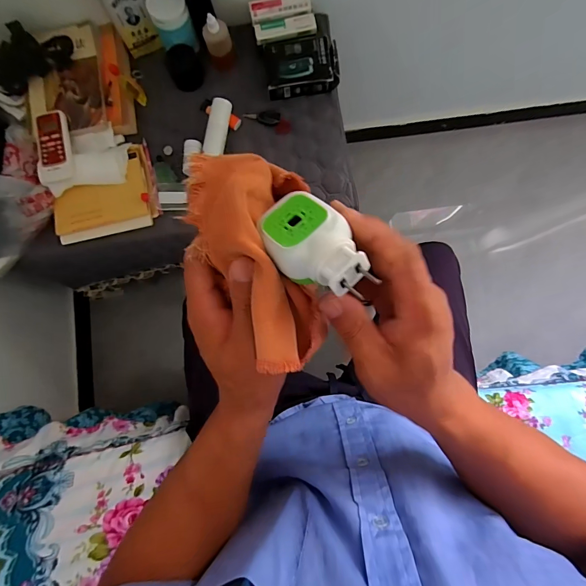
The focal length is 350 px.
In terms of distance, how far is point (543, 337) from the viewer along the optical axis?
1165 mm

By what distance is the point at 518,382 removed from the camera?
27.23 inches

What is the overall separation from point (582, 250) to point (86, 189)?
156.3 centimetres

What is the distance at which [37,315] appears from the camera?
39.24 inches

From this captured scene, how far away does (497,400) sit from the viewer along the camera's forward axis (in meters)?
0.625

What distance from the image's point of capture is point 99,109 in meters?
0.647

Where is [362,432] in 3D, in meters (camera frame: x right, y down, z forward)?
(0.076, 0.152, 0.378)

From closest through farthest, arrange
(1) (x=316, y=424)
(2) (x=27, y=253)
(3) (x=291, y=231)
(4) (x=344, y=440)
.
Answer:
(3) (x=291, y=231)
(4) (x=344, y=440)
(1) (x=316, y=424)
(2) (x=27, y=253)

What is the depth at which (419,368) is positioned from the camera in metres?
0.220

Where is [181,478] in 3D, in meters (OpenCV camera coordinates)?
(-0.095, 0.157, 0.294)

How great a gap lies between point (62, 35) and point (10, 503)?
0.836 metres

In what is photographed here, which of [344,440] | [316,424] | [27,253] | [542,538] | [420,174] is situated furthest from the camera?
[420,174]

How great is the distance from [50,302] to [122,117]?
0.652 m

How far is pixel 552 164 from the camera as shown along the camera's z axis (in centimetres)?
130.7

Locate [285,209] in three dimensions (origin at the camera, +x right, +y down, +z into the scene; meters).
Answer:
(-0.005, -0.054, 0.226)

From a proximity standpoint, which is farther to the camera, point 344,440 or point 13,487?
point 13,487

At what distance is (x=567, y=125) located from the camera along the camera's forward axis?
1.260 m

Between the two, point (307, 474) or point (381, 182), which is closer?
point (307, 474)

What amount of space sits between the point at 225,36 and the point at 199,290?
0.616 meters

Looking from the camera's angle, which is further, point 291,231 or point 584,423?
point 584,423

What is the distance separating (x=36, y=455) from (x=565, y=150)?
1.794m

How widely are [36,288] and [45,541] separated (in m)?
0.667

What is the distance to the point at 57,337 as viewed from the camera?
1055 mm
